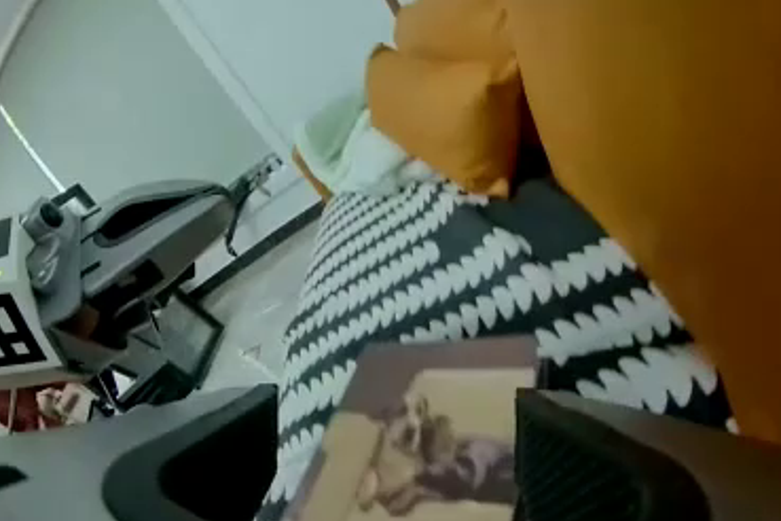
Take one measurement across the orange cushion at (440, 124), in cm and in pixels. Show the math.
Physical span: about 14.4 cm
Edge pixels: (436, 168), (447, 61)
Span in pixels = sqrt((447 - 436)^2 + (168 - 61)^2) = 108 px
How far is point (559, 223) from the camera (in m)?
0.31
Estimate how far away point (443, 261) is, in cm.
36.2
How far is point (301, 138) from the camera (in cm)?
81.0
